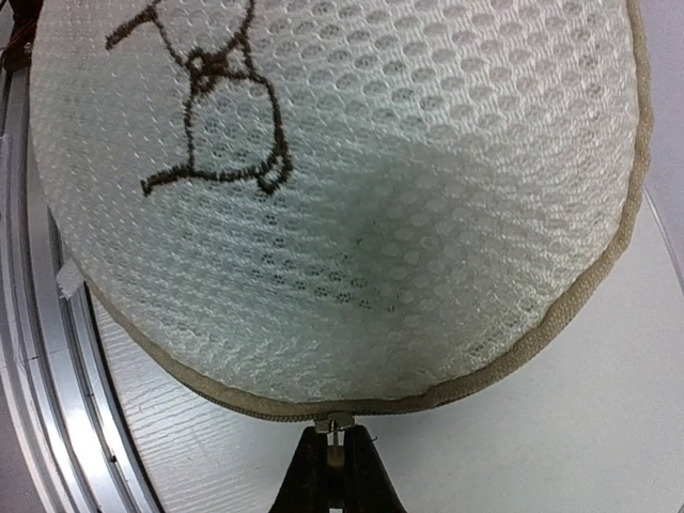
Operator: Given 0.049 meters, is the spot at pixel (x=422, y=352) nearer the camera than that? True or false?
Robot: false
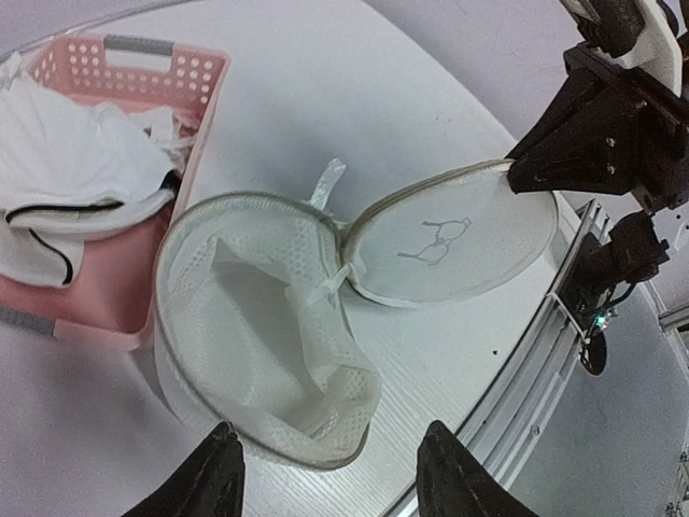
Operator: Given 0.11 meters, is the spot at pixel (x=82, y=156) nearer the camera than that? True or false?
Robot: false
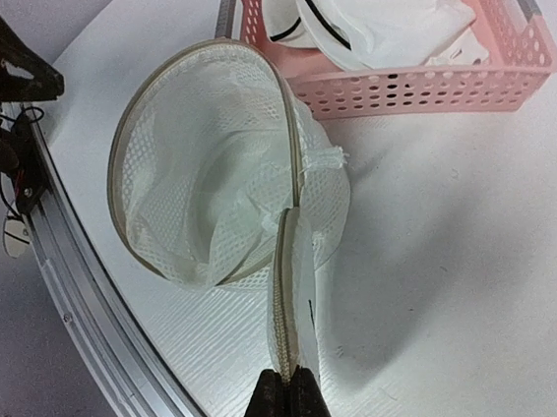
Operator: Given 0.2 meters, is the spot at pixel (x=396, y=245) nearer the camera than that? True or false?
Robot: false
